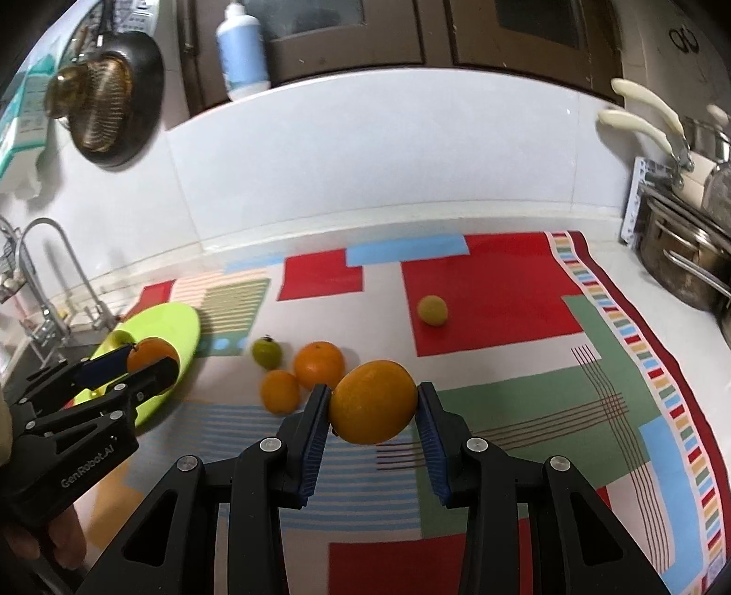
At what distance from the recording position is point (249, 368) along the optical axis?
25.6 cm

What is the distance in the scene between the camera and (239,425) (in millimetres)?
204

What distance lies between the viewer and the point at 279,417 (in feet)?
0.69

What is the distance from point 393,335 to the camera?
0.886ft

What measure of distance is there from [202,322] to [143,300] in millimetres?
187

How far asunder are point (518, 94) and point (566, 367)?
34.2 centimetres

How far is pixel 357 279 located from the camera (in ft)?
1.15

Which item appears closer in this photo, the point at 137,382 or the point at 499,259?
the point at 137,382

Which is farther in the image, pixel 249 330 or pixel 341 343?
pixel 249 330

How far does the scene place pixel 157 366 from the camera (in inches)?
5.29

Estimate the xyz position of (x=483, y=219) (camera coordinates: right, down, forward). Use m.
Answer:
(0.163, -0.111, 0.368)

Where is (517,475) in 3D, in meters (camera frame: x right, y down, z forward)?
(0.041, 0.047, 0.058)

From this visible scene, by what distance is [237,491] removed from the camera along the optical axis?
0.05 m

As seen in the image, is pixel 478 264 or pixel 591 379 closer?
pixel 591 379

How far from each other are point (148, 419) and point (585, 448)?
38.7 centimetres

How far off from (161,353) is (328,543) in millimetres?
159

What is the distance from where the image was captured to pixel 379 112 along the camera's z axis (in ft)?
1.00
